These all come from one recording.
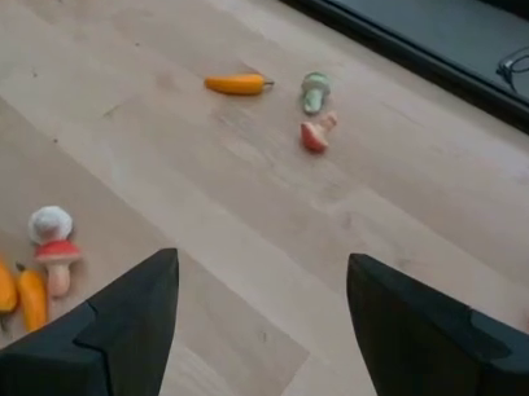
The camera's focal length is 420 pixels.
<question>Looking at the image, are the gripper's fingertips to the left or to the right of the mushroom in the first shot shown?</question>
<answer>right</answer>
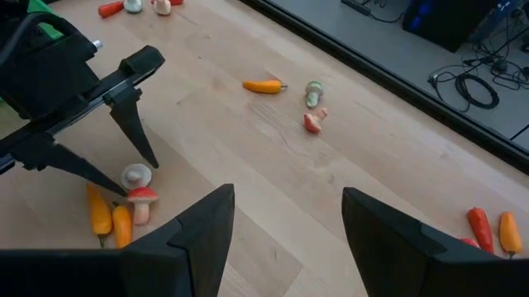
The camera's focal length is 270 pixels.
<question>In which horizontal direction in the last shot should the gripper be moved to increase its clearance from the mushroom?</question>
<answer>right</answer>
